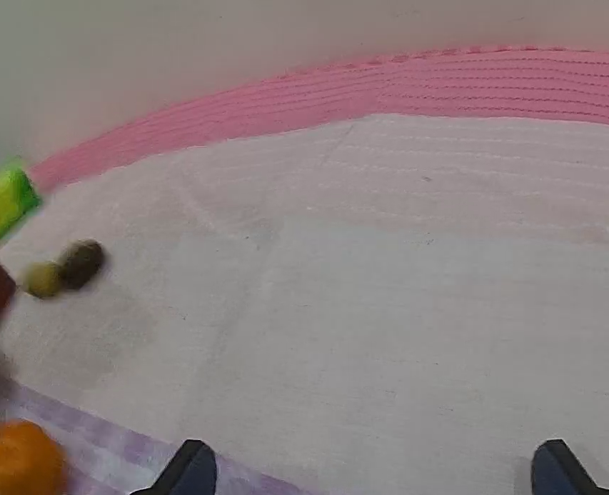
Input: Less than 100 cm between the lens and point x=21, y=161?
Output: yes
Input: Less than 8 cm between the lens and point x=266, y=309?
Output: no
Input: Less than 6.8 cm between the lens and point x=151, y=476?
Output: no
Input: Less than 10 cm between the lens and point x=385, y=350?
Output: no
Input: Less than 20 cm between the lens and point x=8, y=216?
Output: no
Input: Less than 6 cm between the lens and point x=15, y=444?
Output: no
